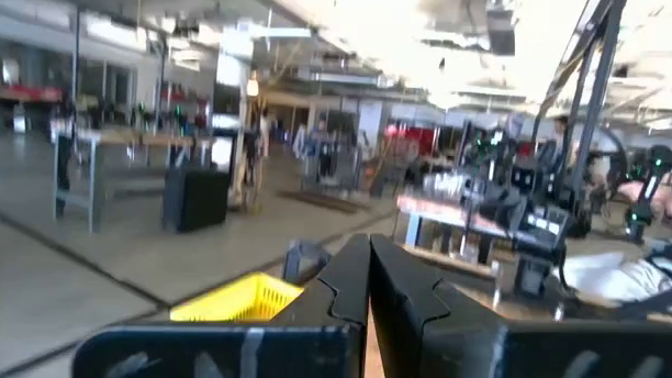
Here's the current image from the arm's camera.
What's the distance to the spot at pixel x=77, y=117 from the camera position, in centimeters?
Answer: 305.4 centimeters
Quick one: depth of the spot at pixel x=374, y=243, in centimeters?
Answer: 9.6 centimeters
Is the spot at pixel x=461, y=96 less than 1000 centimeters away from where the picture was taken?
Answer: yes
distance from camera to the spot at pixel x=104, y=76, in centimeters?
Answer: 434.1 centimeters
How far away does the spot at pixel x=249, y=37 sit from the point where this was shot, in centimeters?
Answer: 473.6 centimeters
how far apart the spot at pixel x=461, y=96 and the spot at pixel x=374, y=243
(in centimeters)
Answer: 522.7 centimeters
